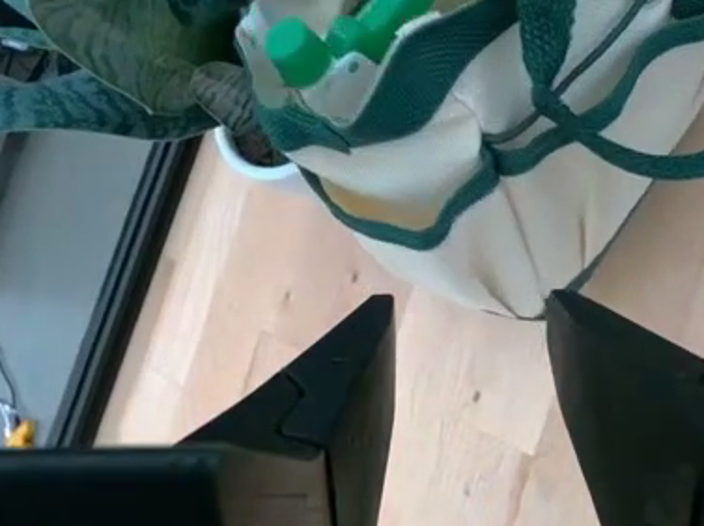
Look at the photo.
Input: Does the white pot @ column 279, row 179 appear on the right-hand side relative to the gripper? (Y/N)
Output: N
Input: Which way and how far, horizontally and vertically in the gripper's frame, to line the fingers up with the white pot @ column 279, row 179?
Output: left 3.1 inches, then down 1.5 inches
